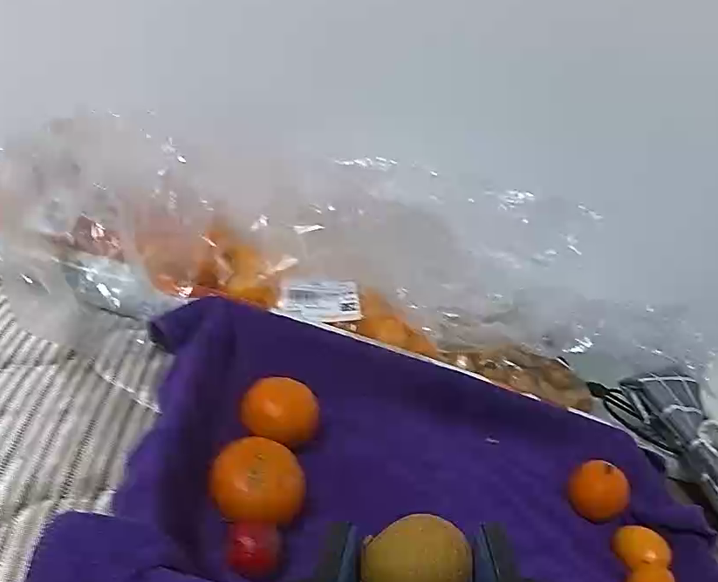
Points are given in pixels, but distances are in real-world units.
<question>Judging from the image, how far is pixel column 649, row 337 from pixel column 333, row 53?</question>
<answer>364 mm</answer>
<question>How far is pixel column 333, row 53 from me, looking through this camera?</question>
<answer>425 mm</answer>
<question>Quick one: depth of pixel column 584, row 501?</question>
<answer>302 mm</answer>
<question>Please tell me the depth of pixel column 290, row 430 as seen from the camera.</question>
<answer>257 mm</answer>
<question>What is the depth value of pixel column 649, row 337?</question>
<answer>421 mm</answer>
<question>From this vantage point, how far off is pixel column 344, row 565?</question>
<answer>93 mm</answer>
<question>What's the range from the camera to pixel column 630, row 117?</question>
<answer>475 mm</answer>
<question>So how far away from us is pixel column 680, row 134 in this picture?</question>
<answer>486 mm</answer>
